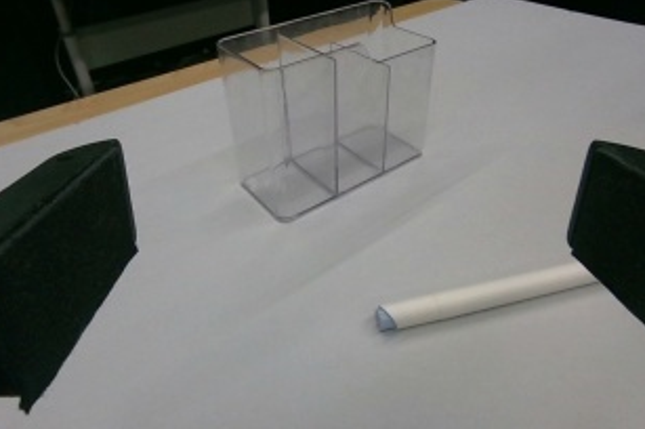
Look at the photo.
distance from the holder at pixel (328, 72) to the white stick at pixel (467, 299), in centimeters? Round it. The segment joining the holder at pixel (328, 72) and the white stick at pixel (467, 299) has a length of 14 cm.
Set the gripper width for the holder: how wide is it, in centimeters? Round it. In reality, the holder is 13 cm wide.
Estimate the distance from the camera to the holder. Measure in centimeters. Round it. The holder is at a depth of 25 cm.
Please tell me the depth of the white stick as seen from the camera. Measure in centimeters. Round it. The distance between the lens and the white stick is 22 cm.
